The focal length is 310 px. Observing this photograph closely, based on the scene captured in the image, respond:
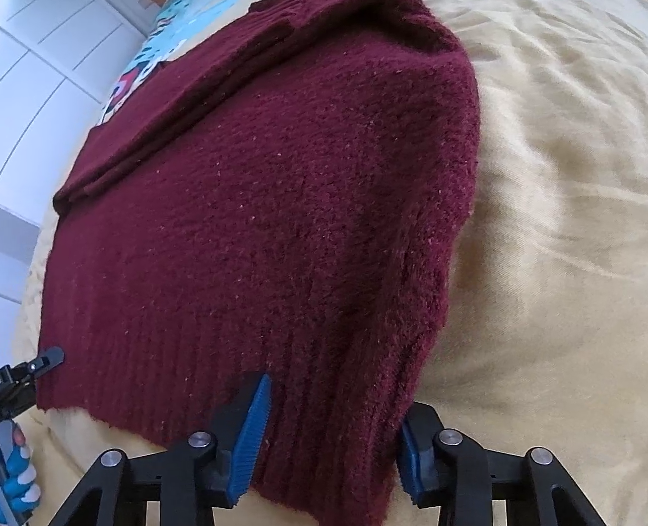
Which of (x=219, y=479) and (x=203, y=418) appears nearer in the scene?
(x=219, y=479)

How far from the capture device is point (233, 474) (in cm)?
6.0

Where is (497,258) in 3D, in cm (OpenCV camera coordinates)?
(5.8, -0.3, 9.3)

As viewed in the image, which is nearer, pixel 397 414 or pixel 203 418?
pixel 397 414

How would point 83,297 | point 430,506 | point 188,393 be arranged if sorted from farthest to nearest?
1. point 83,297
2. point 188,393
3. point 430,506

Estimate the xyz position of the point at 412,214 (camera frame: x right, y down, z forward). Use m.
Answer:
(0.026, -0.014, 0.087)

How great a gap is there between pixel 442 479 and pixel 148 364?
5.89 inches

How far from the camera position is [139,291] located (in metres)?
0.164

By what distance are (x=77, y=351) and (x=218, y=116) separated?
211 millimetres

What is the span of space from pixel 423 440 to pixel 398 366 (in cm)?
2.2

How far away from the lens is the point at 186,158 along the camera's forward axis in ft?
0.615

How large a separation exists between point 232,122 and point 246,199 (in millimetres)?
71

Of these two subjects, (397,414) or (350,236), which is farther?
(350,236)

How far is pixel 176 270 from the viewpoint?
0.498 feet

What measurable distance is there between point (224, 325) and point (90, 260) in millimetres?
186

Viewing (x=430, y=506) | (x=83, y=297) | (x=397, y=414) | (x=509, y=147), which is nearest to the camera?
(x=430, y=506)

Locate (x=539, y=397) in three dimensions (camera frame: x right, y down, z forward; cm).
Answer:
(6.8, 4.0, 7.3)

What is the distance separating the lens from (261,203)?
0.452 ft

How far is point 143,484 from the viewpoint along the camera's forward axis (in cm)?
5.2

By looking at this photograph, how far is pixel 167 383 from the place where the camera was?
131mm

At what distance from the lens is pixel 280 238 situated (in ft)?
0.413

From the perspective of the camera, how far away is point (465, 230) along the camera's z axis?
10.1 cm

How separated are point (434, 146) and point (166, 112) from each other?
8.22 inches
